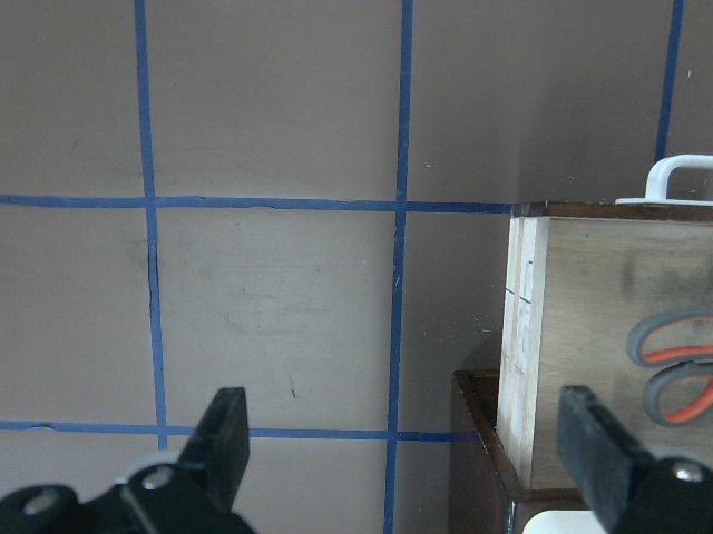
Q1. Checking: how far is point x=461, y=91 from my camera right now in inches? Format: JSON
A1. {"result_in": 18.7}

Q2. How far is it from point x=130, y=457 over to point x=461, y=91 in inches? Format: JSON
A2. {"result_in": 19.4}

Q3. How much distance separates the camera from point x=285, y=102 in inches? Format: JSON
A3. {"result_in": 18.8}

